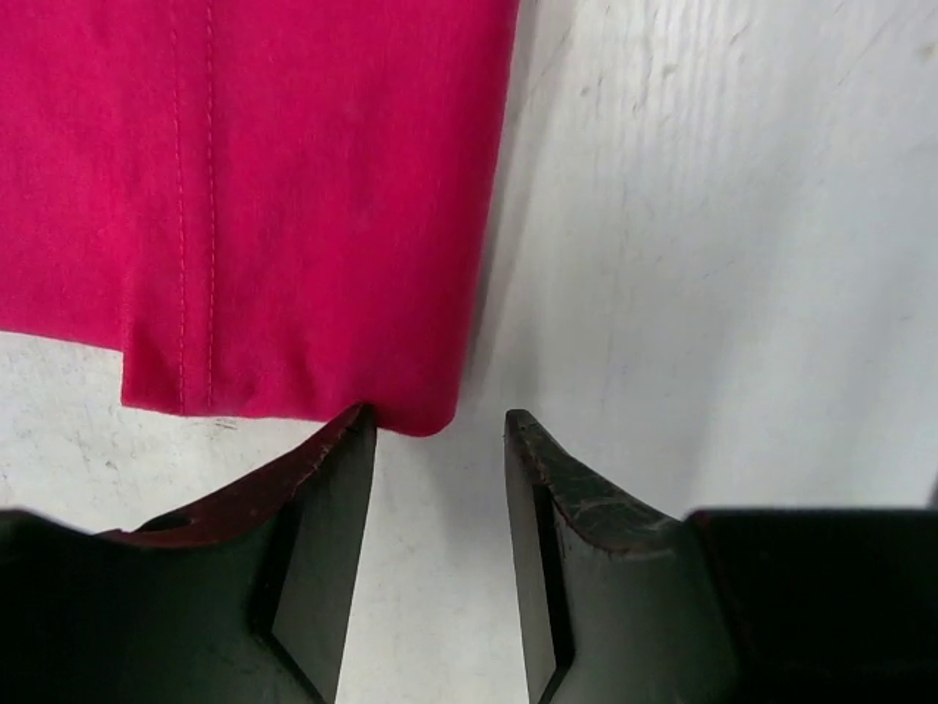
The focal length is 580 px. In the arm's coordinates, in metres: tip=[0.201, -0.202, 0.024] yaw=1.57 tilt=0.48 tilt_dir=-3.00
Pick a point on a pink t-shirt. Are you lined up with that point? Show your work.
Pink t-shirt: at (295, 192)
Spot straight below the gripper: (437, 422)
Gap right in the picture ≈ -0.031 m
Gap up in the picture ≈ 0.057 m
Picture right, in the arm's axes = (cos(yaw), sin(yaw)) = (cos(1.57), sin(1.57)) = (0.001, 1.000)
Picture up, in the arm's axes = (-sin(yaw), cos(yaw)) = (-1.000, 0.001)
Move = gap right × picture right + gap up × picture up = -0.031 × (0.001, 1.000) + 0.057 × (-1.000, 0.001) = (-0.057, -0.031) m
Target = tip + move = (0.201, -0.202) + (-0.057, -0.031) = (0.144, -0.233) m
Length of the move = √((-0.057)² + (-0.031)²) = 0.065 m
Lined up (within 0.02 m)? 0.065 ≥ 0.02, so no
